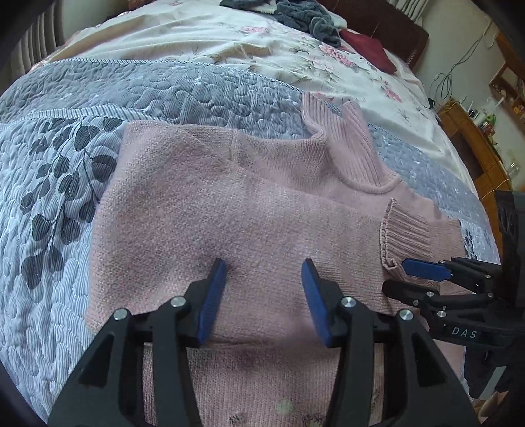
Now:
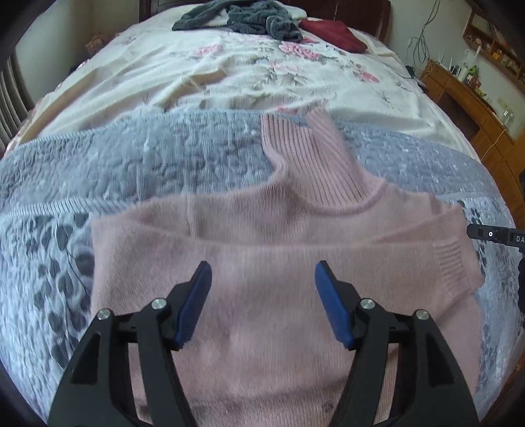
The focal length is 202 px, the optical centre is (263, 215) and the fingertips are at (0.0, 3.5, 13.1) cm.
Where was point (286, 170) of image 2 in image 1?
[326, 136]
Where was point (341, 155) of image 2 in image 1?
[368, 145]
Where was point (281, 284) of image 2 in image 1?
[313, 224]
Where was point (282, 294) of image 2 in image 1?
[314, 233]
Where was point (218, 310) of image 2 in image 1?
[253, 233]
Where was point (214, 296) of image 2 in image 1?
[251, 218]
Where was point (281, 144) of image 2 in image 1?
[317, 119]
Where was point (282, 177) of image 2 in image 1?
[324, 139]
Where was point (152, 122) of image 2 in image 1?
[204, 67]
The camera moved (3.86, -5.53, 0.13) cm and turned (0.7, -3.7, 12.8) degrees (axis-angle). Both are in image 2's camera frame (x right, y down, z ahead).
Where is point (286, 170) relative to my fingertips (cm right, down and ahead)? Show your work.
Same point in image 1: (326, 136)
Lens distortion: too large to triangulate
Depth ~ 19.7 cm
Right of the camera ~ 2.3 cm
Down from the camera ~ -4.6 cm
Offset = (right, down, depth) - fingertips = (2.3, -4.6, 19.7) - (0.0, 3.5, 13.1) = (2.3, -8.1, 6.6) cm
Between the fingers? no
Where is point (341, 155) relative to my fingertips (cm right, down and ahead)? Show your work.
Same point in image 1: (368, 145)
Lens distortion: too large to triangulate
Depth ~ 23.8 cm
Right of the camera ~ 10.0 cm
Down from the camera ~ -7.7 cm
Offset = (right, down, depth) - fingertips = (10.0, -7.7, 23.8) - (0.0, 3.5, 13.1) = (10.0, -11.2, 10.7) cm
Between the fingers? no
